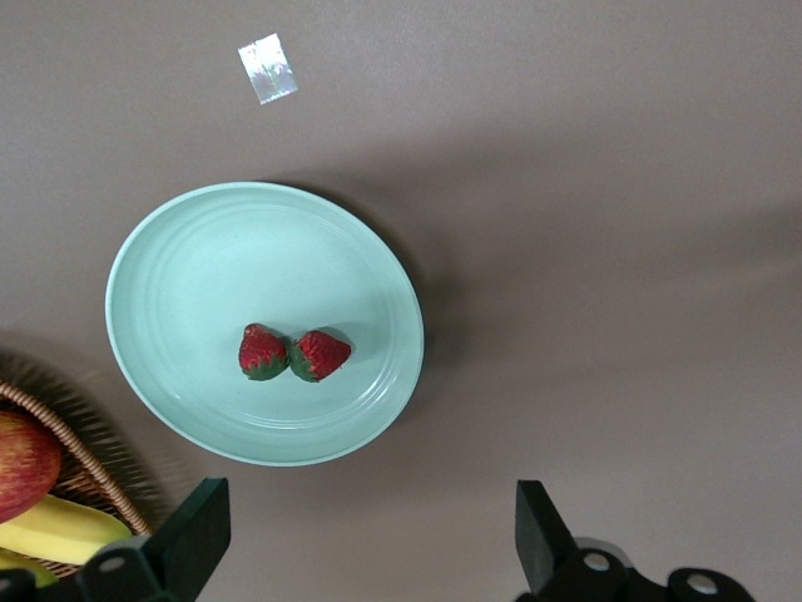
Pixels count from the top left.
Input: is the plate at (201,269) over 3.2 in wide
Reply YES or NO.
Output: YES
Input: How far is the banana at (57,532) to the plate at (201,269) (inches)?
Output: In the real scene, the banana at (57,532) and the plate at (201,269) are separated by 8.8 in, point to point.
